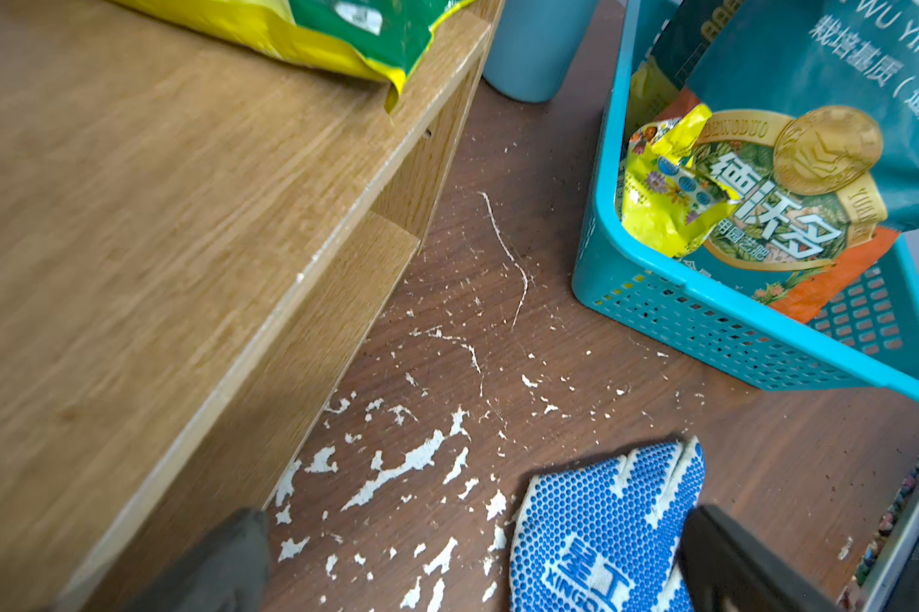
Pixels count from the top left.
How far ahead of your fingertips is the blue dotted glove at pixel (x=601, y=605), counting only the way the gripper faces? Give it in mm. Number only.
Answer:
80
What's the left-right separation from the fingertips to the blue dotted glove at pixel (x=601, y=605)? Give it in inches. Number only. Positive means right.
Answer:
+3.0
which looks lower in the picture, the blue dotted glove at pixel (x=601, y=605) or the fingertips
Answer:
the blue dotted glove at pixel (x=601, y=605)
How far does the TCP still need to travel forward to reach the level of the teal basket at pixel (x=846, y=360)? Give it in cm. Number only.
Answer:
15.2
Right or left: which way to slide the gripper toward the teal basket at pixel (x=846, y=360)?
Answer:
right
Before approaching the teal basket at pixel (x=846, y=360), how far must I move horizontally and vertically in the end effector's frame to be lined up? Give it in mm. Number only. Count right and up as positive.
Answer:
(+229, -70)
